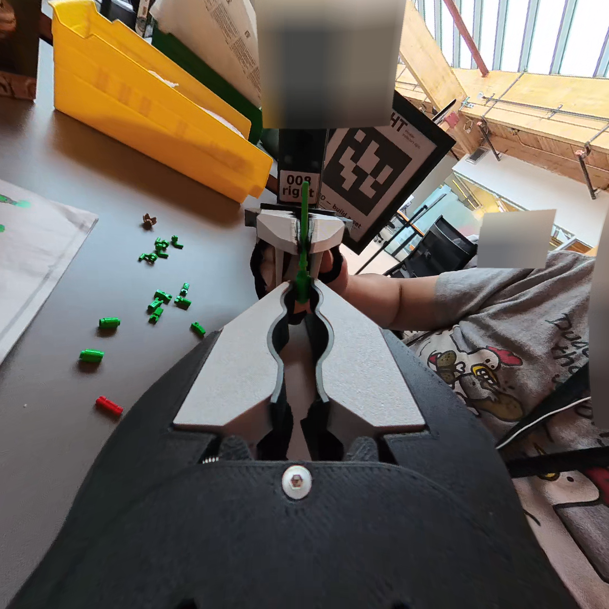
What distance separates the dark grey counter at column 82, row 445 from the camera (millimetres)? 137 mm
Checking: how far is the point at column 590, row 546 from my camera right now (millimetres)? 215 mm
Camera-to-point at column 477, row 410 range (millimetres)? 294 mm
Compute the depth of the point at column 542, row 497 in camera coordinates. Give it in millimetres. 242 mm
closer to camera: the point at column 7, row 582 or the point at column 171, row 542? the point at column 171, row 542
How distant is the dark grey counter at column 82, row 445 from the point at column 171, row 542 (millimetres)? 139 mm
